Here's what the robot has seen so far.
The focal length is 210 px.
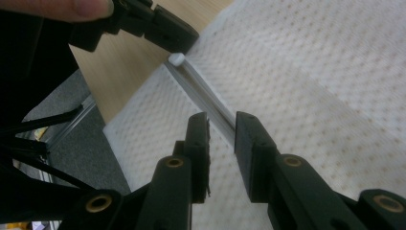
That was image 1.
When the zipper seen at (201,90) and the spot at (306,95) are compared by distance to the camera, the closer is the spot at (306,95).
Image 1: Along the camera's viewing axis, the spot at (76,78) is 1318 mm out.
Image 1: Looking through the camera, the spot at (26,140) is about 1130 mm away.
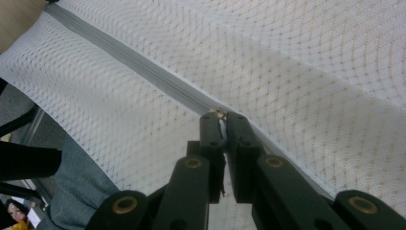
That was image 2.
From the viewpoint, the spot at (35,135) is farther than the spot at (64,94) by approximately 977 mm.
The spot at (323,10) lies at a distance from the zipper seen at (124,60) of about 165 mm.
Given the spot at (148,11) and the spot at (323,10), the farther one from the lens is the spot at (148,11).
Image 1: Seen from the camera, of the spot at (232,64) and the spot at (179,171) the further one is the spot at (232,64).
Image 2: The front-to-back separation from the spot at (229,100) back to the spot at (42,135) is 998 mm.
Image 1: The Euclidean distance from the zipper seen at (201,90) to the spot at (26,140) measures 1371 mm.
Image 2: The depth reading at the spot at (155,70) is 180 mm.
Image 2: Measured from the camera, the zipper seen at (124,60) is 192 mm away.
